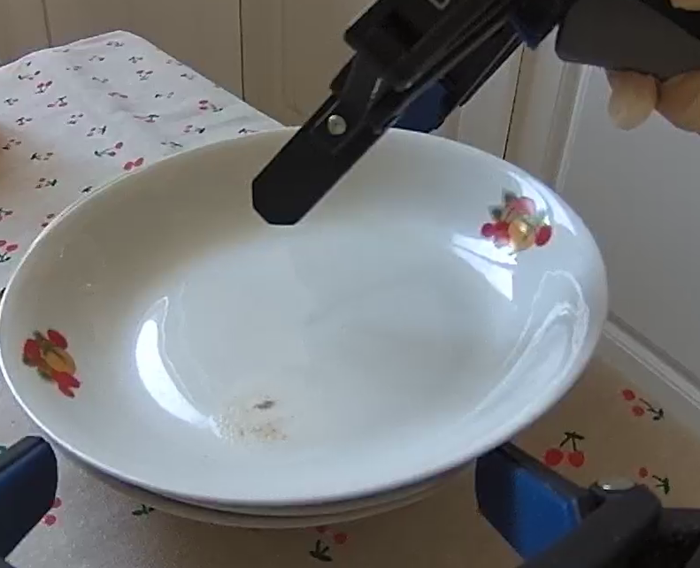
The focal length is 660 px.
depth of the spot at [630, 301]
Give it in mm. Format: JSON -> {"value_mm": 775}
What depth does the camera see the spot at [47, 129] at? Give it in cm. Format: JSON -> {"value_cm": 36.8}
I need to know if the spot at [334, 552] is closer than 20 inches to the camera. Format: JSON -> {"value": true}
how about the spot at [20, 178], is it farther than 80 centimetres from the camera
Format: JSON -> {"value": false}
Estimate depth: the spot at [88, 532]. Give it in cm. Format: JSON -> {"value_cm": 17.4}
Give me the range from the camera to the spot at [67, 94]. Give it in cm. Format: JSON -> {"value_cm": 40.9}
